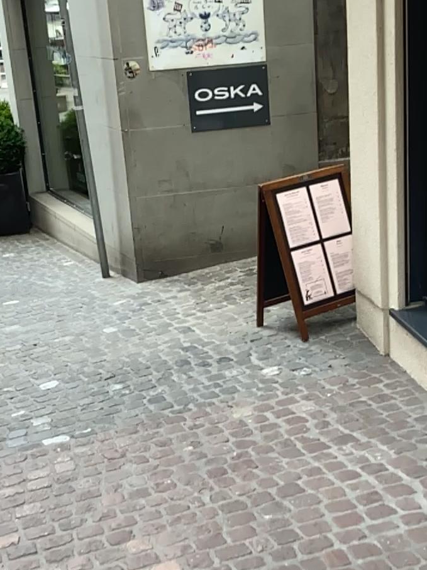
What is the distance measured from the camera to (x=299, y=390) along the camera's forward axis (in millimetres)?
4621

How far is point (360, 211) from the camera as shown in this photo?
15.7 feet

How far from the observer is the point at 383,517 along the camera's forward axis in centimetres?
324

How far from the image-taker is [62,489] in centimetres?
383

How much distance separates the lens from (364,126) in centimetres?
461

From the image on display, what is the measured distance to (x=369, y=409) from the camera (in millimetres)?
4257

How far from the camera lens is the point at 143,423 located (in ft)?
14.5
